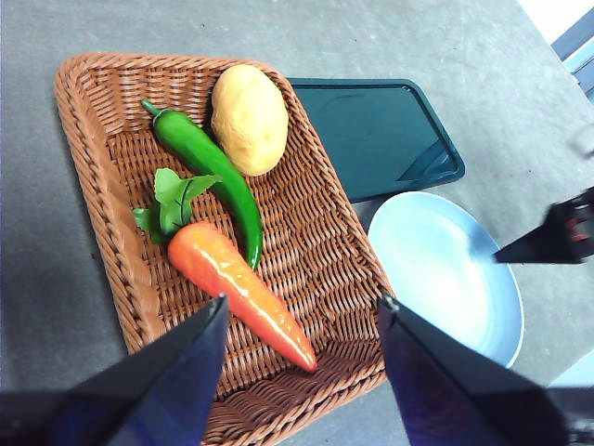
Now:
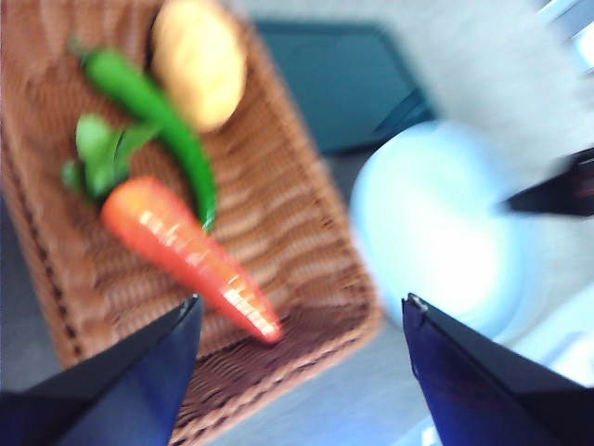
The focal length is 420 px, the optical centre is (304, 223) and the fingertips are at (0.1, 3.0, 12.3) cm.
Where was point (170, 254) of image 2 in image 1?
[224, 286]
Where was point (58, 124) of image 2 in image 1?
[132, 172]
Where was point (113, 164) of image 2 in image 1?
[181, 207]
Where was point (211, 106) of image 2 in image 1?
[260, 157]
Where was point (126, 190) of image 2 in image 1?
[190, 230]
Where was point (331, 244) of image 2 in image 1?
[366, 280]
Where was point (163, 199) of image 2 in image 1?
[219, 239]
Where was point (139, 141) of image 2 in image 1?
[202, 187]
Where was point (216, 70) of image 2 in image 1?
[267, 125]
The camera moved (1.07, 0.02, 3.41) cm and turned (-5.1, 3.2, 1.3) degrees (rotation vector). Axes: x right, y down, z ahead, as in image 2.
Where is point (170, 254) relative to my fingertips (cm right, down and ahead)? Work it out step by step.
Same point in image 1: (224, 286)
Lens distortion: small
With the camera's turn undone = (224, 286) rotated by (5.1, -3.2, -1.3) degrees = (201, 251)
Disparity in x = 201 - 170 = 31 px
Pixels from centre = 201 - 304 = -103 px
Depth = (focal length × move right - pixels from centre × move ahead) / disparity = (420 × 1.07 - (-103) × 3.41) / 31 = (449.4 - (-351.23)) / 31 = 800.63 / 31 = 25.8 cm
Right of the camera = (x - centre x) × depth / focal length = (170 - 304) × 25.8 / 420 = -8.2 cm
Down from the camera = (y - centre y) × depth / focal length = (254 - 223) × 25.8 / 420 = 1.9 cm
From the fingertips = (right, down, depth) - fingertips = (-8.2, 1.9, 25.8) - (0.1, 3.0, 12.3) = (-8.3, -1.1, 13.5) cm
Would the fingertips close on that exact spot? no
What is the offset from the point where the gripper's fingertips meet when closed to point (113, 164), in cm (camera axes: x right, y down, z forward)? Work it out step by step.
Same point in image 1: (181, 207)
Lens distortion: small
With the camera's turn undone = (181, 207) rotated by (5.1, -3.2, -1.3) degrees = (153, 172)
Disparity in x = 153 - 113 = 40 px
Pixels from centre = 153 - 304 = -151 px
Depth = (focal length × move right - pixels from centre × move ahead) / disparity = (420 × 1.07 - (-151) × 3.41) / 40 = (449.4 - (-514.91)) / 40 = 964.31 / 40 = 24.1 cm
Right of the camera ≈ -10.8 cm
Down from the camera ≈ -3.3 cm
From the fingertips = (right, down, depth) - fingertips = (-10.8, -3.3, 24.1) - (0.1, 3.0, 12.3) = (-10.9, -6.3, 11.8) cm
Would the fingertips close on that exact spot? no
